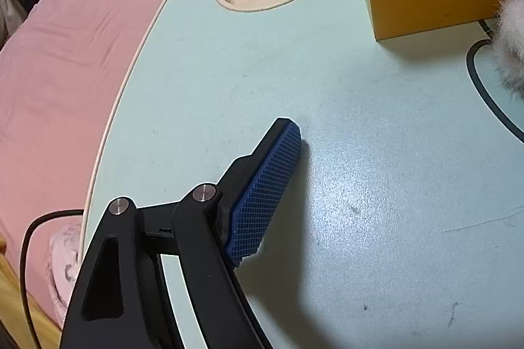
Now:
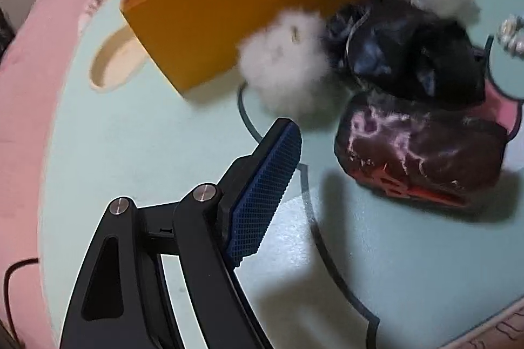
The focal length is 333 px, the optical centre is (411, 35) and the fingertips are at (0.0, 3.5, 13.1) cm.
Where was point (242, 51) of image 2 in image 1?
[506, 9]
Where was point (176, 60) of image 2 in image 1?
out of view
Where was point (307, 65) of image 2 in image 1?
out of view
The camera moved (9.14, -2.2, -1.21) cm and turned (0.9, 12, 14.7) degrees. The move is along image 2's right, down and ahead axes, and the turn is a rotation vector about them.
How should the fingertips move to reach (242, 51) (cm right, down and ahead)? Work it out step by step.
Same point in image 1: (506, 9)
Lens distortion: too large to triangulate
Estimated depth ≈ 14.9 cm
Right of the camera ≈ -8.4 cm
Down from the camera ≈ 0.8 cm
Offset = (right, down, depth) - fingertips = (-8.4, 0.8, 14.9) - (0.0, 3.5, 13.1) = (-8.4, -2.7, 1.8) cm
Between the fingers? no
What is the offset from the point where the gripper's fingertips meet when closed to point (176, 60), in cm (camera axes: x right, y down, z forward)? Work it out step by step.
Same point in image 1: out of view, so can't triangulate
Estimated depth ≈ 14.8 cm
Right of the camera ≈ -12.8 cm
Down from the camera ≈ 1.3 cm
Offset = (right, down, depth) - fingertips = (-12.8, 1.3, 14.8) - (0.0, 3.5, 13.1) = (-12.8, -2.2, 1.7) cm
Between the fingers? no
